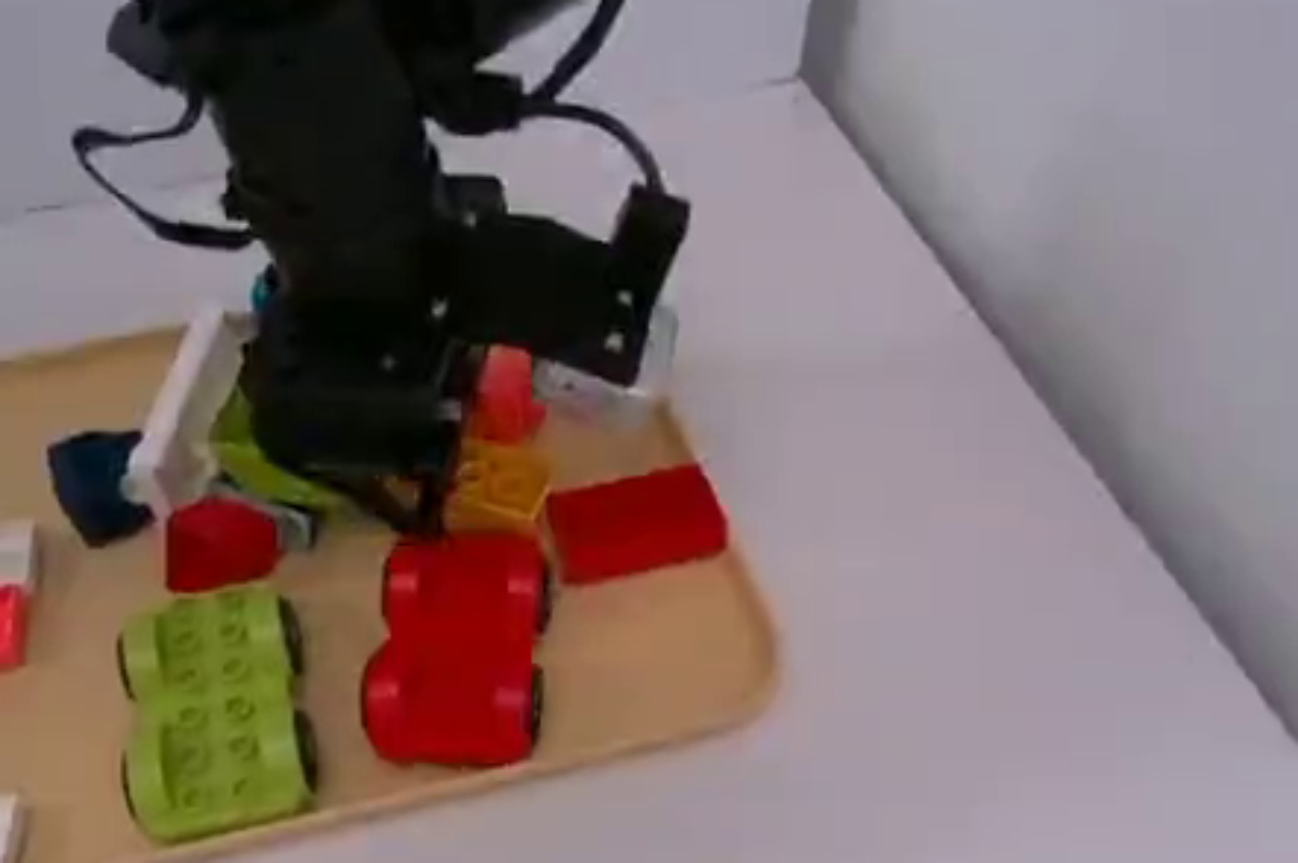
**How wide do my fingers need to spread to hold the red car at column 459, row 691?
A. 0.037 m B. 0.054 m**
B. 0.054 m

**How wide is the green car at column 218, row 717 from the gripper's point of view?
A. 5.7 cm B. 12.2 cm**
A. 5.7 cm

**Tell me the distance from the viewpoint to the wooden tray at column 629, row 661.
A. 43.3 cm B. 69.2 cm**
A. 43.3 cm

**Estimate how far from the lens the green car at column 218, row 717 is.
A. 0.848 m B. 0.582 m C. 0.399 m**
C. 0.399 m

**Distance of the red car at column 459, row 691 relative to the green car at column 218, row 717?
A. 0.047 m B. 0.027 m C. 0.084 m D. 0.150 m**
C. 0.084 m

